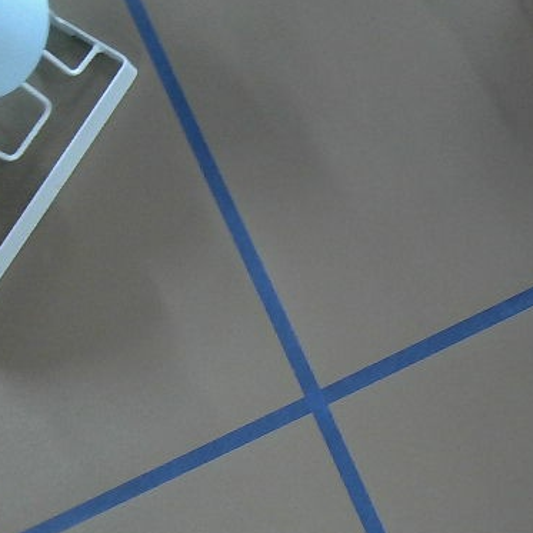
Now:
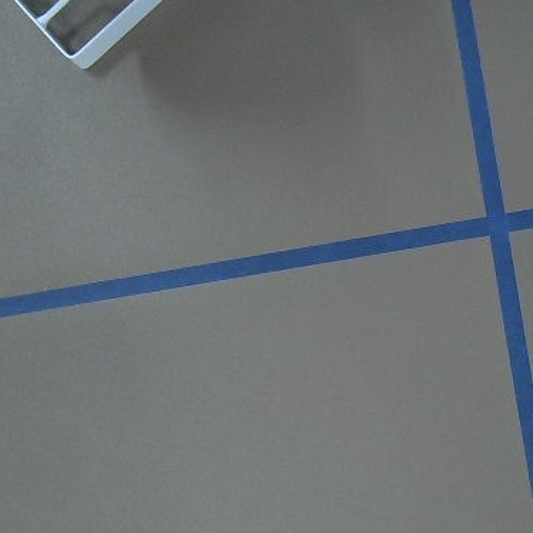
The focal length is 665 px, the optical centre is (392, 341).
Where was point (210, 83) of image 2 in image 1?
[44, 350]
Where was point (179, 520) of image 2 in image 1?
out of view
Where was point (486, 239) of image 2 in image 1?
[310, 416]
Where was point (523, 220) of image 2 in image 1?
[338, 391]
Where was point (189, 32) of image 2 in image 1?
[18, 312]
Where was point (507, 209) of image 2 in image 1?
[321, 384]
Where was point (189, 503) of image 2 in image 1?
out of view
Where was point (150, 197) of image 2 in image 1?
[13, 463]
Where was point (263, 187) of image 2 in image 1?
[107, 427]
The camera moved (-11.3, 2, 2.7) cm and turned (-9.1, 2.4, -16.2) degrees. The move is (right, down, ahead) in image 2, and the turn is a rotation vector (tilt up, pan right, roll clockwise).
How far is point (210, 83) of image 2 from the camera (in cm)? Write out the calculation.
Same point in image 1: (44, 350)
Lens distortion: small
With the camera's turn undone = (44, 350) rotated by (9.1, -2.4, 16.2) degrees = (27, 137)
Shift in x = 27 - 210 = -183 px
Pixels from centre = 27 - 392 = -365 px
Depth = (focal length * move right - pixels from centre * move ahead) / shift = (665 * (-11.3) - (-365) * 2.7) / (-183) = (-7514.5 - (-985.5)) / (-183) = -6529 / (-183) = 35.7 cm
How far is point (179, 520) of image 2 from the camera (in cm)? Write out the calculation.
Same point in image 1: out of view, so can't triangulate
Depth ≈ 35.3 cm
